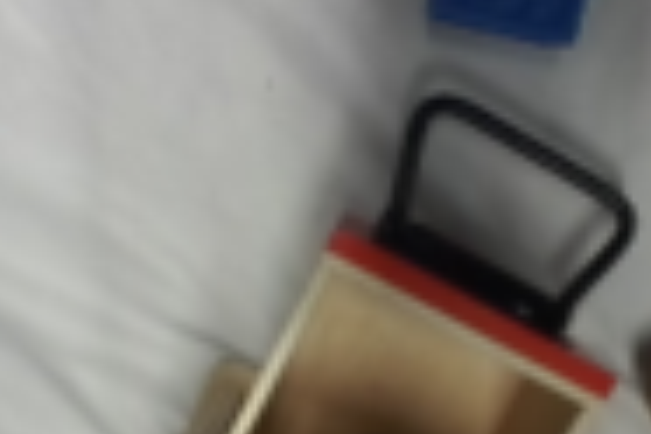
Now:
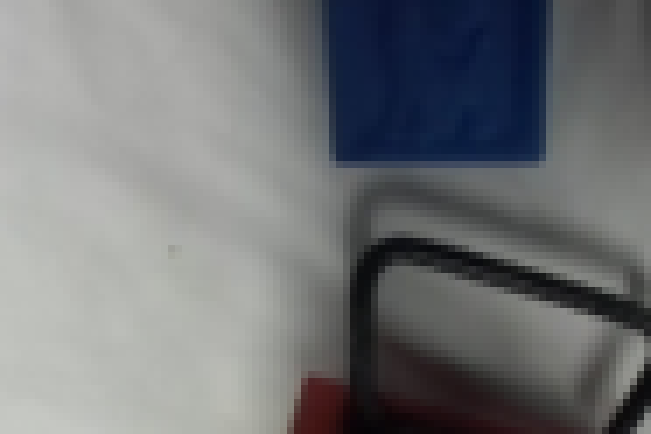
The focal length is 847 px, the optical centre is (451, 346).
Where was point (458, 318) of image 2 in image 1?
[473, 187]
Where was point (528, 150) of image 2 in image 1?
[566, 34]
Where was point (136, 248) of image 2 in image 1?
[241, 74]
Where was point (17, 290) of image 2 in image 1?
[138, 86]
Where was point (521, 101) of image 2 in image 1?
out of view
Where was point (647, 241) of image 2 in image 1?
[626, 159]
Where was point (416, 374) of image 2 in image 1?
[431, 227]
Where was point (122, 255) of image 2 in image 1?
[229, 77]
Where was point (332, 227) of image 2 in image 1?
[392, 94]
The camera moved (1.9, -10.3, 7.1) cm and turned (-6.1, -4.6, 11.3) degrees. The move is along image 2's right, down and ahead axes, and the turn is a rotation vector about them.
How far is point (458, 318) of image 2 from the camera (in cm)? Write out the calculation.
Same point in image 1: (473, 187)
Lens distortion: small
With the camera's turn undone = (473, 187) rotated by (6.1, 4.6, -11.3) degrees = (501, 83)
Shift in y = 83 - 318 = -235 px
Pixels from centre = 83 - 346 = -263 px
Depth = (focal length * move down - pixels from centre * move ahead) / shift = (847 * (-10.3) - (-263) * 7.1) / (-235) = (-8724.1 - (-1867.3)) / (-235) = -6856.8 / (-235) = 29.2 cm
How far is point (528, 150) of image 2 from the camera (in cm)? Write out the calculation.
Same point in image 1: (566, 34)
Lens distortion: small
With the camera's turn undone = (566, 34) rotated by (6.1, 4.6, -11.3) degrees = (566, -102)
Shift in y = -102 - 150 = -252 px
Pixels from centre = -102 - 346 = -448 px
Depth = (focal length * move down - pixels from centre * move ahead) / shift = (847 * (-10.3) - (-448) * 7.1) / (-252) = (-8724.1 - (-3180.8)) / (-252) = -5543.3 / (-252) = 22.0 cm
